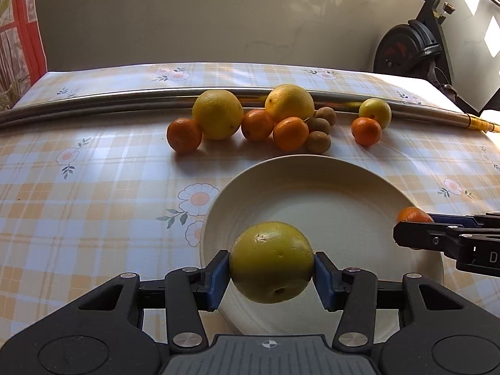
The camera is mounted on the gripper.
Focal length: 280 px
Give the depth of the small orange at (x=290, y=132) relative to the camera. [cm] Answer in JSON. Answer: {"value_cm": 29.7}
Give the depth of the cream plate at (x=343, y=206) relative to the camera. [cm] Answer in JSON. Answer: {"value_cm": 26.4}
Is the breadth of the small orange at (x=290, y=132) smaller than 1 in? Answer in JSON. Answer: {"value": false}
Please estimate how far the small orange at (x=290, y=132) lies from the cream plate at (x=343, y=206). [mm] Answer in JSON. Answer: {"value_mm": 97}
